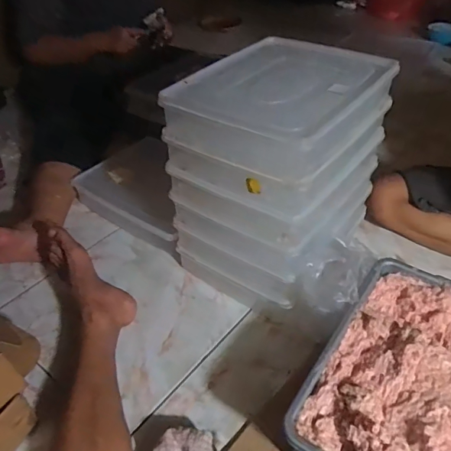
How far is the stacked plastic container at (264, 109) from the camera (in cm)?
75.4
